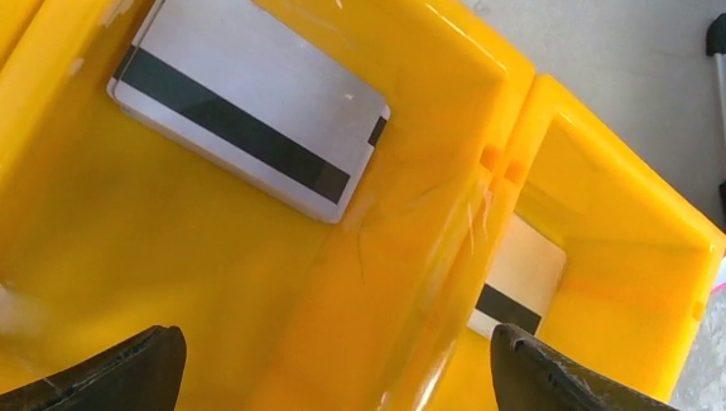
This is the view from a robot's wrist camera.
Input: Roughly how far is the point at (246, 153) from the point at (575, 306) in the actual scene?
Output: The vector from the point at (246, 153) to the point at (575, 306) has a length of 16.9 centimetres.
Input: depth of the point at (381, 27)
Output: The point at (381, 27) is at a depth of 17.5 centimetres.
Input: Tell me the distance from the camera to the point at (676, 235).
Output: By my estimate, the point at (676, 235) is 21.6 centimetres from the camera.
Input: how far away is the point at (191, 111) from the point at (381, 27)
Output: As the crow flies, the point at (381, 27) to the point at (191, 111) is 6.9 centimetres.
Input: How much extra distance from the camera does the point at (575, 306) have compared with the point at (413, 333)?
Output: Taking the point at (413, 333) as the reference, the point at (575, 306) is farther away by 10.0 centimetres.
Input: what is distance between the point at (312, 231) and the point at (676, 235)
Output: From the point at (312, 231) to the point at (676, 235) it is 14.6 centimetres.
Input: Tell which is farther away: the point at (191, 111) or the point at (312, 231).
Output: Of the point at (191, 111) and the point at (312, 231), the one sitting further away is the point at (312, 231).
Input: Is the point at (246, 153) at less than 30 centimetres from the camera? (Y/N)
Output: Y
